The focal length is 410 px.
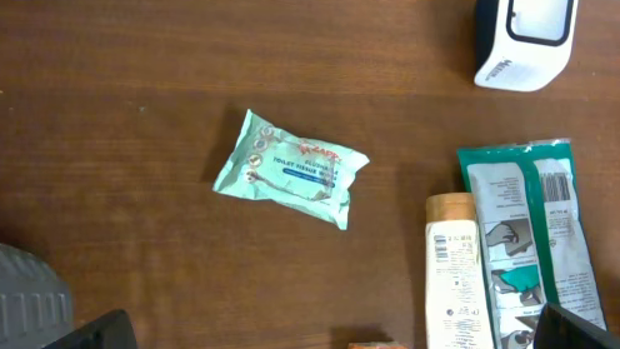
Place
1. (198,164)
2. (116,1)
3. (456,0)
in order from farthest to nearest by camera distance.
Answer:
(456,0) > (116,1) > (198,164)

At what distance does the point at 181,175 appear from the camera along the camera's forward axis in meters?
0.395

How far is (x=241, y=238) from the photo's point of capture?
38.8cm

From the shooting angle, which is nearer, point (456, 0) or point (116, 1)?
point (116, 1)

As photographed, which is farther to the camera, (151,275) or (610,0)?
(610,0)

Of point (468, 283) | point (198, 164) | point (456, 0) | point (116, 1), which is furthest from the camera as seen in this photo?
point (456, 0)

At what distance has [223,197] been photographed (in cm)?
39.5

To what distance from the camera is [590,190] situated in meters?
0.447

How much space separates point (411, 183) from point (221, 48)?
0.798 feet

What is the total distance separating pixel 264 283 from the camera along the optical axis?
380 millimetres

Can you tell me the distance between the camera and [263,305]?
37.5cm

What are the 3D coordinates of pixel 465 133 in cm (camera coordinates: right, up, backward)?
(17.4, 4.6, -44.4)

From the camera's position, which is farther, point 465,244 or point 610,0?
point 610,0

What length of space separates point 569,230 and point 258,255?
0.330 metres

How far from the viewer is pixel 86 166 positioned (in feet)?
1.269

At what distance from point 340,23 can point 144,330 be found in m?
0.367

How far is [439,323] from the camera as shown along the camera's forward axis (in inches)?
14.36

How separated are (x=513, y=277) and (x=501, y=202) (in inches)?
3.00

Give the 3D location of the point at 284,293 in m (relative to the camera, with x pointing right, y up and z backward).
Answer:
(-0.024, -0.111, -0.380)

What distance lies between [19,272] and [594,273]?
0.526 metres

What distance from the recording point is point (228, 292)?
37.4 centimetres

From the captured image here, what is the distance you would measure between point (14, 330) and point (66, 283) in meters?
0.128

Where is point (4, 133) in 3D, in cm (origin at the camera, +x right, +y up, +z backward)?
(-27.6, 3.7, -38.5)
